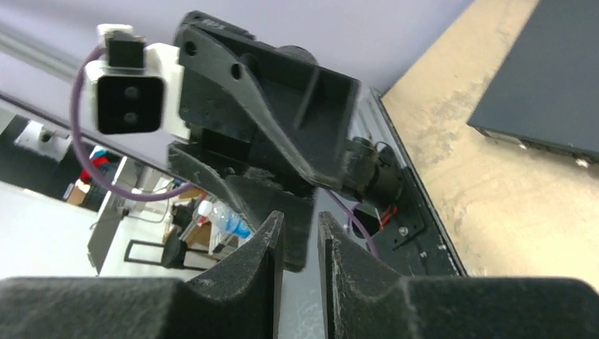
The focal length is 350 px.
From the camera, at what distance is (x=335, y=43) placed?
0.707 metres

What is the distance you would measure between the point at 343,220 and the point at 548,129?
0.386 m

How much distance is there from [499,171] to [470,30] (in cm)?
29.1

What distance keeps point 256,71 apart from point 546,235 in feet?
1.223

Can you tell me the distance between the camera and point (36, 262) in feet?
8.359

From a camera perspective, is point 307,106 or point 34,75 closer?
point 307,106

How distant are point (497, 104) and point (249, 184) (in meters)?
0.383

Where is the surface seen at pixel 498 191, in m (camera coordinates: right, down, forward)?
(0.259, 0.029, 0.440)

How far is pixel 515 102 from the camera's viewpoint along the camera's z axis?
422 mm

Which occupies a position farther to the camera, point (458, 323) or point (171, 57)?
point (171, 57)

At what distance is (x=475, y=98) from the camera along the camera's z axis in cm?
53.4

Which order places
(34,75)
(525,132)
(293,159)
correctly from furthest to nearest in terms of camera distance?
1. (34,75)
2. (525,132)
3. (293,159)

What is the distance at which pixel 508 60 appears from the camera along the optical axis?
455 millimetres

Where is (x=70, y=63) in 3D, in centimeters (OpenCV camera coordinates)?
(-47.7, -21.9, 72.5)

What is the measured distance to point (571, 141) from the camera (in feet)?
1.142

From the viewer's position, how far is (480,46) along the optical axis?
1.863 ft

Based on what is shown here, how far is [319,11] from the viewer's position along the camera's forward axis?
663mm

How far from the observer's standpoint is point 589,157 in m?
0.342

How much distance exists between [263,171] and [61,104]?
83.4 centimetres

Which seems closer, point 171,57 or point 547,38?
point 171,57

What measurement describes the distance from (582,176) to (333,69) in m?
0.498

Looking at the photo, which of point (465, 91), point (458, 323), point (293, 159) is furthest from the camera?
point (465, 91)

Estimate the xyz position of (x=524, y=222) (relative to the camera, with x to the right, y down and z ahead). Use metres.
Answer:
(0.266, 0.063, 0.398)
